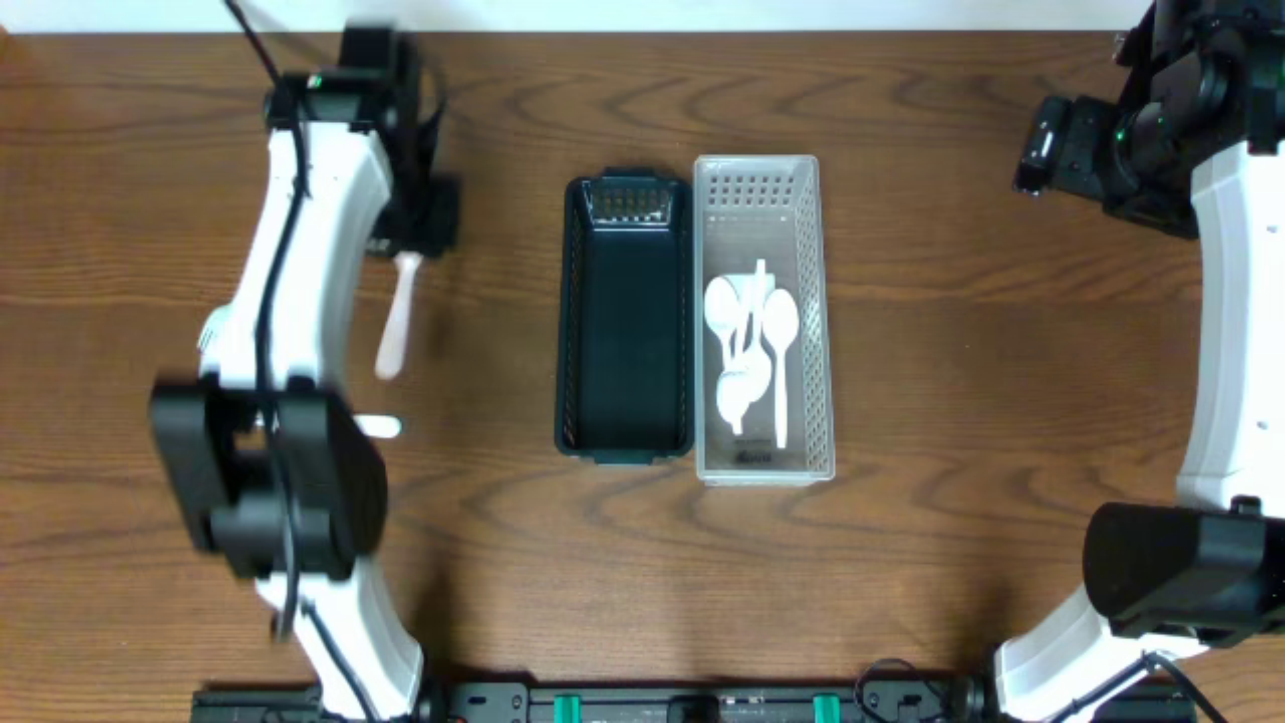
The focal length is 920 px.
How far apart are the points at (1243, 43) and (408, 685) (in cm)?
64.8
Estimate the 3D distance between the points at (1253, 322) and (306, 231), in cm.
48.5
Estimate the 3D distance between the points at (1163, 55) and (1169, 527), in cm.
28.0
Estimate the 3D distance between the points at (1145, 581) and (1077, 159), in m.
0.30
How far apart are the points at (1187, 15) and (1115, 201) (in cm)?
13.5
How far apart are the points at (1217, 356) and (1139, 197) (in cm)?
18.8
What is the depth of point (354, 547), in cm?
49.6
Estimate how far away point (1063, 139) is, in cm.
62.5
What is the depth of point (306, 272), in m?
0.50
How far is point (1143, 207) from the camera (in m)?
0.62
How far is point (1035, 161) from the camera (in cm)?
64.9
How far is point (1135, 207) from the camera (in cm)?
62.0
